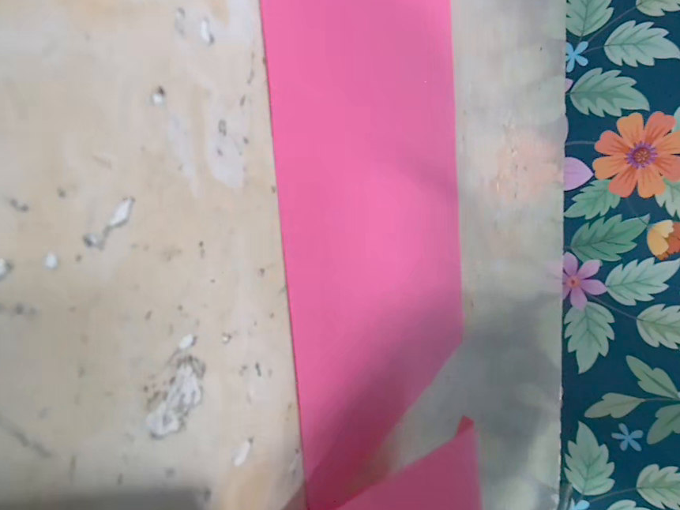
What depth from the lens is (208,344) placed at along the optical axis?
9.7 cm

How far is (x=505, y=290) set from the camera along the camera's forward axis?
1.139ft

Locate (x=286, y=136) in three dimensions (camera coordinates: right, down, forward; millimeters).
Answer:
(-13, -25, 122)

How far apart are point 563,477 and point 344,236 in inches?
26.75

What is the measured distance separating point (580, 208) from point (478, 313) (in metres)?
0.486

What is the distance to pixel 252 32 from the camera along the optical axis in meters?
0.111

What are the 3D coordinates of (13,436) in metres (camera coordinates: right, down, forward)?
(-0.043, 0.022, 0.062)

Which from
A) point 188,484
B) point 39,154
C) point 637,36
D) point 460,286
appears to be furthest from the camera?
point 637,36

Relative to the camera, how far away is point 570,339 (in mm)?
716

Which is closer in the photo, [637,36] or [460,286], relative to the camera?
[460,286]

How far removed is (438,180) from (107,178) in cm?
16.6

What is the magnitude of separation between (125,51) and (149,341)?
0.044 meters

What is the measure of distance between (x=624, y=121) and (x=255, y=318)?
694 millimetres

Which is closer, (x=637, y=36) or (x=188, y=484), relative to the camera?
(x=188, y=484)

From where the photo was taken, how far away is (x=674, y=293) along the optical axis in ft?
2.201

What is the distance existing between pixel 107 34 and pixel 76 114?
0.54 inches

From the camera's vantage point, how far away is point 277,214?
11.9 cm

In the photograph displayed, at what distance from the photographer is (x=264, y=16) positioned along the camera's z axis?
0.115 metres

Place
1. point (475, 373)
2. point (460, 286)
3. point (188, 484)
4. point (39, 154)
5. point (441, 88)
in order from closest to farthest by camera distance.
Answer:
1. point (39, 154)
2. point (188, 484)
3. point (441, 88)
4. point (460, 286)
5. point (475, 373)

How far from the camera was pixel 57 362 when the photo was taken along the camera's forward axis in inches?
2.69

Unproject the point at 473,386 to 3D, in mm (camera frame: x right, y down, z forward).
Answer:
(64, 63, 279)

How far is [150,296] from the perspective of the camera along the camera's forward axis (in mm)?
84

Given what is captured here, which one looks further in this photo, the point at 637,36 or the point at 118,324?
the point at 637,36
